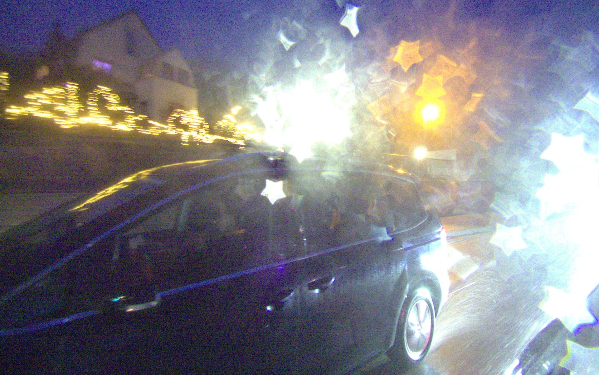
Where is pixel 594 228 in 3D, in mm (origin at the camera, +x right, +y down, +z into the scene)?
(10607, 1534, 10983)

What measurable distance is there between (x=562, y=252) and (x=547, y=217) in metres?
9.29

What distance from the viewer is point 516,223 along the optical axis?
38.9ft

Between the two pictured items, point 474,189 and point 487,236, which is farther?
point 474,189

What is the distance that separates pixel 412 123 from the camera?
78.5 metres

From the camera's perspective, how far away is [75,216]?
2347 millimetres

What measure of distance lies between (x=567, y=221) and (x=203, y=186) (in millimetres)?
17454

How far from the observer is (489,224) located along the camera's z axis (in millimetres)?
10997

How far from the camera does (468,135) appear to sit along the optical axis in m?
47.8

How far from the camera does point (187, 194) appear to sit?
1492 mm

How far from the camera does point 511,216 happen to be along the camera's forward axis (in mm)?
14220

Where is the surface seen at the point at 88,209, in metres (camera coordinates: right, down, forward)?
(-1.57, 0.19, 2.35)

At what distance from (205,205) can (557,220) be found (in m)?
16.5

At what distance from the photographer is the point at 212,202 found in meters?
3.03

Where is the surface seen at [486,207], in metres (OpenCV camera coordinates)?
(11.11, 1.28, 18.01)

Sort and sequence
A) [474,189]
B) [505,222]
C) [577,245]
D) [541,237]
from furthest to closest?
[474,189], [505,222], [541,237], [577,245]

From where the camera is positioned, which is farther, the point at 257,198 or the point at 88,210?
the point at 88,210

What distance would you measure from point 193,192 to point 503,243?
30.0 feet

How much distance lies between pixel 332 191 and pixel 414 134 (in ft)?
269

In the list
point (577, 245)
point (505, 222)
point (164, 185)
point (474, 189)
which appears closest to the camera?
point (164, 185)

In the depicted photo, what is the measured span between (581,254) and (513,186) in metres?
72.5

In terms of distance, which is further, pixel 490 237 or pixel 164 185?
pixel 490 237

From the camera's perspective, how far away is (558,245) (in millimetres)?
7997
